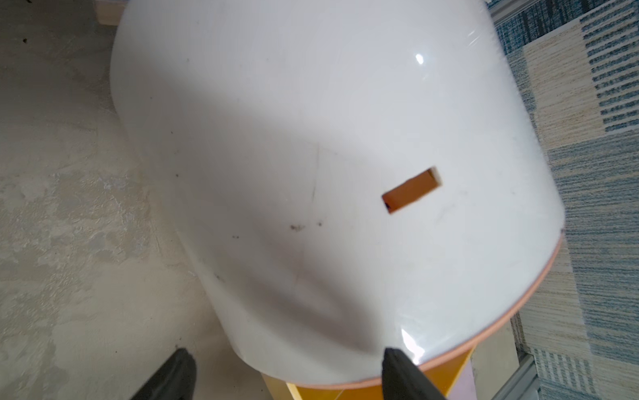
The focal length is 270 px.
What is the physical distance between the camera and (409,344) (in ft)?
0.34

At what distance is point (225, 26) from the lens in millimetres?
93

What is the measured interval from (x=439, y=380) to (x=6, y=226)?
36.3 cm

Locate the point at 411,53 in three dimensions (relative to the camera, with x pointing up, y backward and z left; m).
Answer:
(0.048, -0.101, -0.032)

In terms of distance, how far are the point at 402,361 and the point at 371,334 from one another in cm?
1.6

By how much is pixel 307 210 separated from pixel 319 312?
3.8cm

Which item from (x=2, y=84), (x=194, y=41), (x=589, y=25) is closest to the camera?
(x=194, y=41)

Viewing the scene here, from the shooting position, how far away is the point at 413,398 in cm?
7.6

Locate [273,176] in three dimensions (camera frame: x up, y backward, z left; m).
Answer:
(0.008, -0.097, 0.017)

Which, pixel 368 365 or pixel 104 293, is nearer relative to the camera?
pixel 368 365

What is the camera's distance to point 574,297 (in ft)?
1.96

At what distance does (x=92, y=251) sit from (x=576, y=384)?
2.937 ft

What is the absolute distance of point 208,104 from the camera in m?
0.10

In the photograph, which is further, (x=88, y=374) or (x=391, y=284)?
(x=88, y=374)

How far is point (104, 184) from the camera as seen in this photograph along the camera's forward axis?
229mm

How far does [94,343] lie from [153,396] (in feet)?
0.71

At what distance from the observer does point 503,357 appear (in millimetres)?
607

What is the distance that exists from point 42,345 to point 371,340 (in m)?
0.26

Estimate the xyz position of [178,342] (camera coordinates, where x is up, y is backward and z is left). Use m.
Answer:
(-0.129, -0.245, 0.137)

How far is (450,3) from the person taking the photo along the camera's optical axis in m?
0.11

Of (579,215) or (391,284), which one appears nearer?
(391,284)

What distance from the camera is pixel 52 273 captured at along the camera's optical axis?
199mm

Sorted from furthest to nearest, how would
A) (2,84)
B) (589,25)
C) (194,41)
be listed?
(589,25), (2,84), (194,41)
